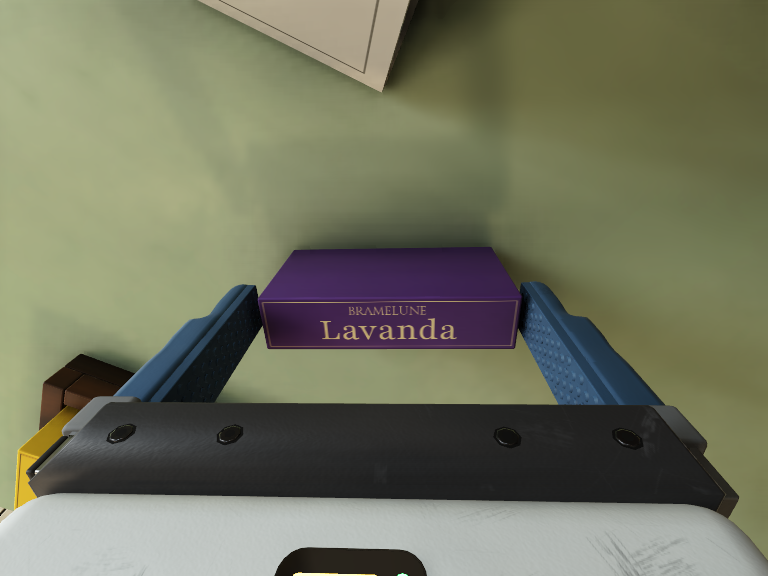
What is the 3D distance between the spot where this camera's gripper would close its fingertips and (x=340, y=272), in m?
0.025

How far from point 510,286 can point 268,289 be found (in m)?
0.098

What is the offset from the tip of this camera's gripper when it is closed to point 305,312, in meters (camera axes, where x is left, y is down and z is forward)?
(0.032, 0.003, -0.014)

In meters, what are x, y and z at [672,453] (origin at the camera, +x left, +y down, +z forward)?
(-0.048, 0.028, 0.063)

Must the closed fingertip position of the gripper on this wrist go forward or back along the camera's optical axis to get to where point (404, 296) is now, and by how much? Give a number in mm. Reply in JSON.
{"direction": "back", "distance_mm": 18}

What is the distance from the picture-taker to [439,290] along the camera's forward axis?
0.489ft

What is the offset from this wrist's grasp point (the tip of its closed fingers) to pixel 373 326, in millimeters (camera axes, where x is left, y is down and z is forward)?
(5, 9, -13)

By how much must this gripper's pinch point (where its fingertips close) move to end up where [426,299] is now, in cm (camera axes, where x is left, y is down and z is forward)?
(-1.5, -0.2, -1.9)

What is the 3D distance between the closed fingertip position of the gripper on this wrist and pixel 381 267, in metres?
0.018

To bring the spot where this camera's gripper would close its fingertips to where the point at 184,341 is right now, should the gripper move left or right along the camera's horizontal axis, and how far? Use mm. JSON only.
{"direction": "left", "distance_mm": 65}

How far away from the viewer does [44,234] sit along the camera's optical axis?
7.91 inches

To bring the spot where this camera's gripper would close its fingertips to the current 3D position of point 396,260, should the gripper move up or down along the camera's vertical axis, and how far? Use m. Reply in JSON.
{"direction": "up", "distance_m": 0.020}

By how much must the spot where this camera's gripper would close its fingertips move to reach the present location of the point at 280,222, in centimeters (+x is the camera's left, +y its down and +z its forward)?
(5.4, -4.0, 2.9)

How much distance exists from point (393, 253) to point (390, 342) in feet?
0.170

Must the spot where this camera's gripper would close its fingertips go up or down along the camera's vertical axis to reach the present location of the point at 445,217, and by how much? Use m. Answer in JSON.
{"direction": "up", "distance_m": 0.042}

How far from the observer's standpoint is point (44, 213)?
0.196 m

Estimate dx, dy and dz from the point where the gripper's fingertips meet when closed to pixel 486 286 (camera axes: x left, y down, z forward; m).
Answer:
(-0.040, -0.007, -0.013)

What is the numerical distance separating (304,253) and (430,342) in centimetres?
8.1

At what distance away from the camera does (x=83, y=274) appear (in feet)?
0.690

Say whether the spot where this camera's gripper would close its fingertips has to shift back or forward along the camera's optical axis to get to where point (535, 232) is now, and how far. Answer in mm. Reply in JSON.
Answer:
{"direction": "forward", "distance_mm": 25}
